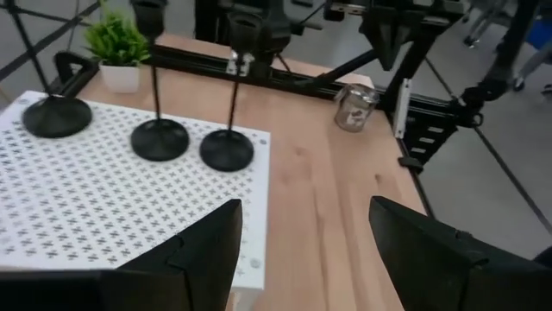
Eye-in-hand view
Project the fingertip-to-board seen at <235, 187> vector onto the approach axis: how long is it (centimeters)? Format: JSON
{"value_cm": 19.5}
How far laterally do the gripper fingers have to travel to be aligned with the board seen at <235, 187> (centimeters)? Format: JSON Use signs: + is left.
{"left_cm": 6.0}
